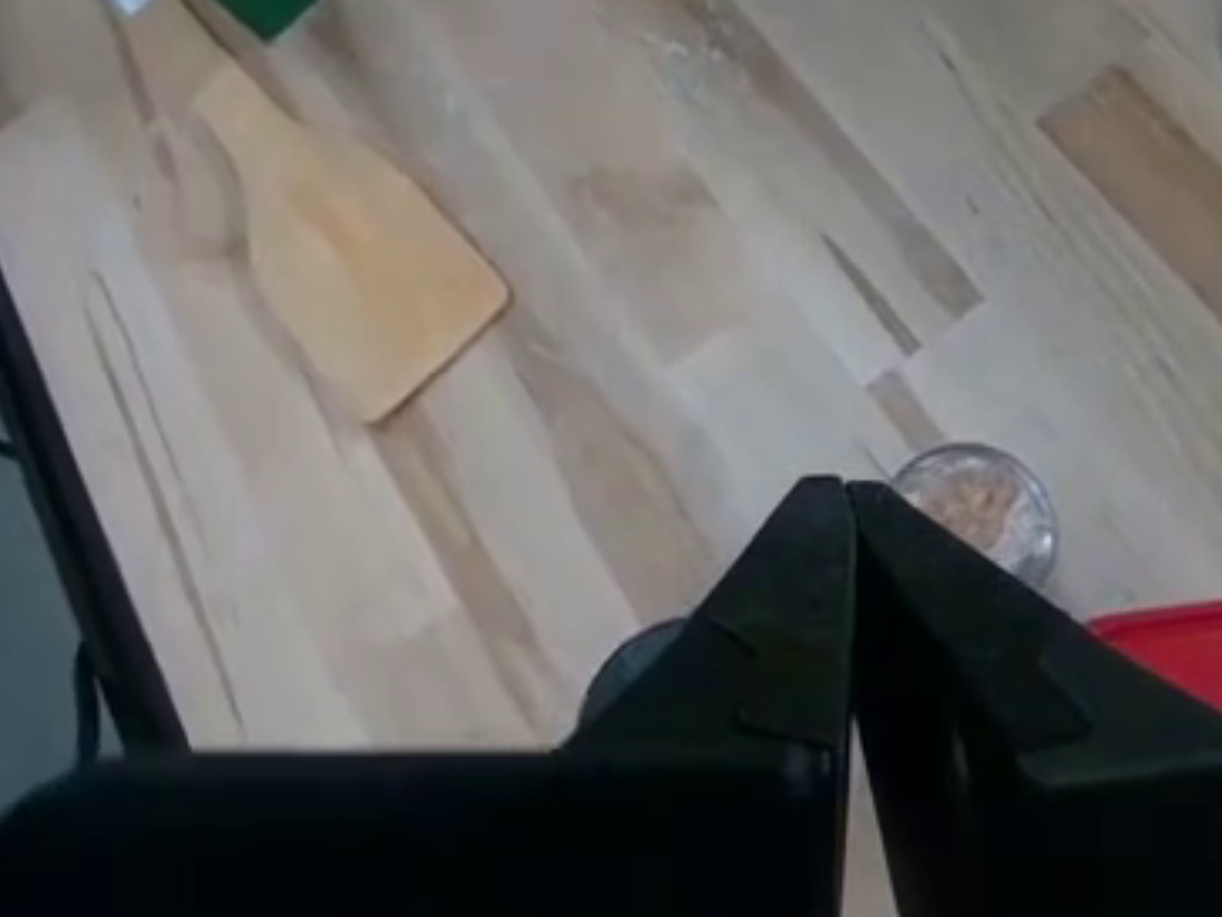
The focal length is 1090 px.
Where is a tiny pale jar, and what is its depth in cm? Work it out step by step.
Position in the image: (968, 502)
Opposite edges: (925, 453), (1056, 547)
Span in the image = sqrt((1056 - 925)^2 + (547 - 453)^2) = 161 px
Actual span ≈ 3.5 cm
Depth = focal length * actual span / span in the image = 1090 * 3.5 / 161 = 23.7 cm
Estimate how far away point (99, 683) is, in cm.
34.4
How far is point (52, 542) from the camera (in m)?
0.365
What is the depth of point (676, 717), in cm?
6.1
